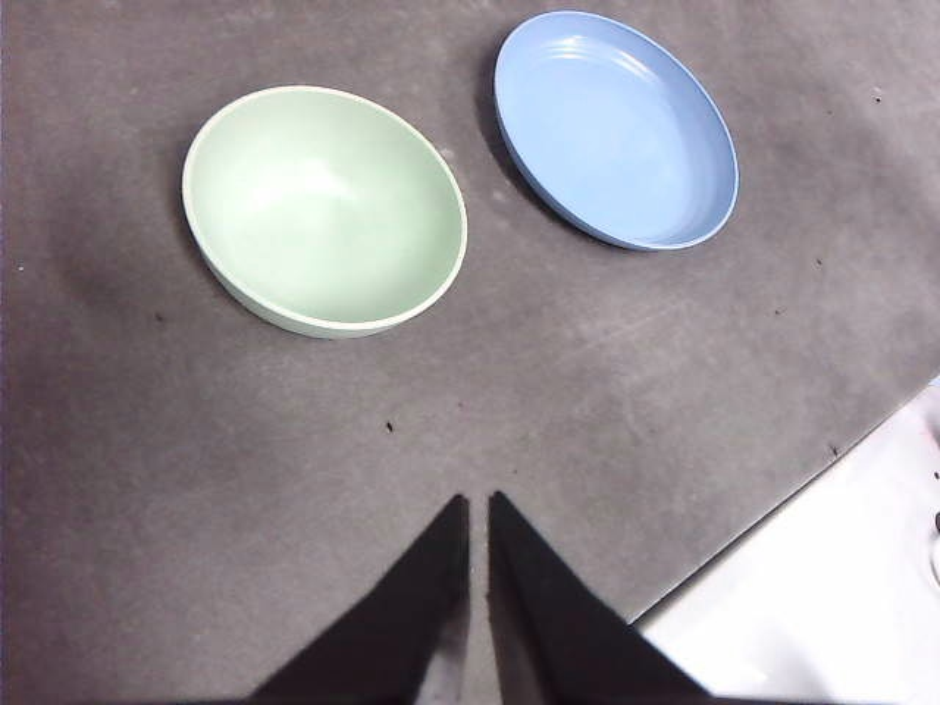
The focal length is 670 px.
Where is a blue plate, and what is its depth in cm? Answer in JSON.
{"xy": [617, 129], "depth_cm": 50.4}
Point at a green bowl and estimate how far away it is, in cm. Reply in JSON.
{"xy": [323, 209], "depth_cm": 37.6}
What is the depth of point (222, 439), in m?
0.317
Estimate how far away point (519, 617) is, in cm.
8.3
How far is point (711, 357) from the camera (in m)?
0.462
